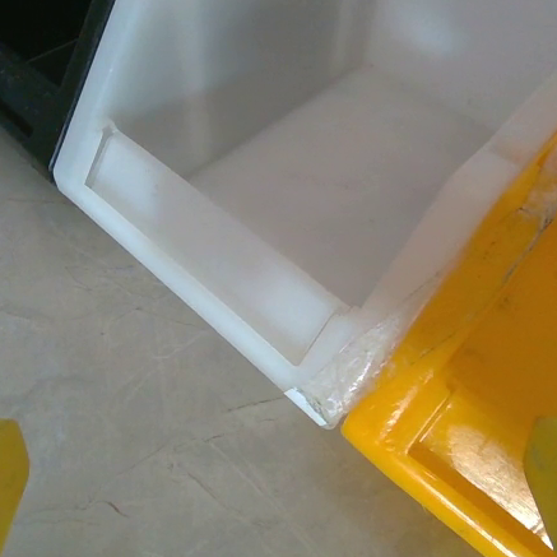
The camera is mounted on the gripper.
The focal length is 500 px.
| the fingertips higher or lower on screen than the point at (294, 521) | higher |
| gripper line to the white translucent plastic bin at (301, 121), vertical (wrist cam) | up: 2.6 cm |
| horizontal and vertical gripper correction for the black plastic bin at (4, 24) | left: 12.5 cm, up: 6.8 cm |
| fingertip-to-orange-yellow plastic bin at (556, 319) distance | 12.8 cm |
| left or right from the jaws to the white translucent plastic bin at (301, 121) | right |
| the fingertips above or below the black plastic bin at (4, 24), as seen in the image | below |
